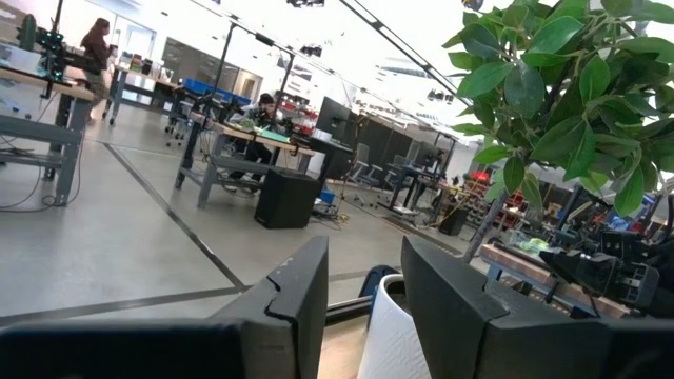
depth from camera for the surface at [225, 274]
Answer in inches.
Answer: 90.0 in
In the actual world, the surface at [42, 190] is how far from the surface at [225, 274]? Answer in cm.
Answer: 164.7 cm
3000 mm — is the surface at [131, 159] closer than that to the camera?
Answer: nope
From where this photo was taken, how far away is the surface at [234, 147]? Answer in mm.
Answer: 3424 mm
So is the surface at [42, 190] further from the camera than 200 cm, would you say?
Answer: yep
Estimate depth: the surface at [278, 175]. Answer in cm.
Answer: 321.5 cm
